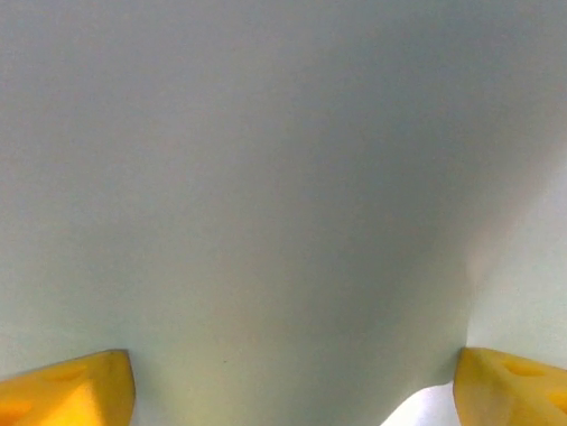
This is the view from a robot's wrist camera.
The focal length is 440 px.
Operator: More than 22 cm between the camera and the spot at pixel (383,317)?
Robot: No
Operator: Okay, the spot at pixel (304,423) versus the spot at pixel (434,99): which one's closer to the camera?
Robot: spot at pixel (434,99)
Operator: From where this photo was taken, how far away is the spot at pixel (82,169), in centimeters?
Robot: 7.8
